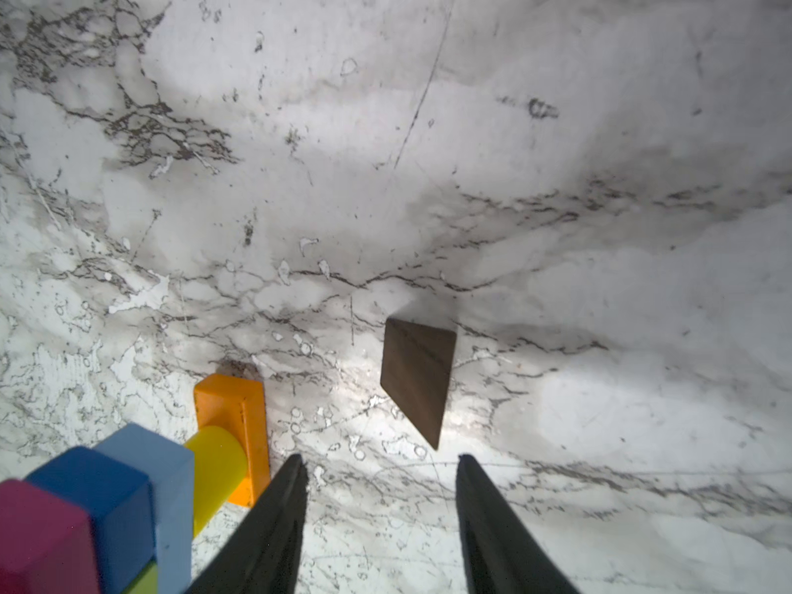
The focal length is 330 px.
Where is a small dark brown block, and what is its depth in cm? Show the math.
Location: (418, 347)
Opposite edges: (380, 378), (447, 388)
Apparent span = sqrt((447 - 380)**2 + (388 - 378)**2) = 68 px
True span ~ 2.7 cm
Distance = focal length * true span / apparent span = 330 * 2.7 / 68 = 13.1 cm
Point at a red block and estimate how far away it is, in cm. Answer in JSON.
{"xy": [15, 541], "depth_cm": 7.8}
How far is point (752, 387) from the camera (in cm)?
10.3
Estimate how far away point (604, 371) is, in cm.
11.4
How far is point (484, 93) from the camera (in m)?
0.104
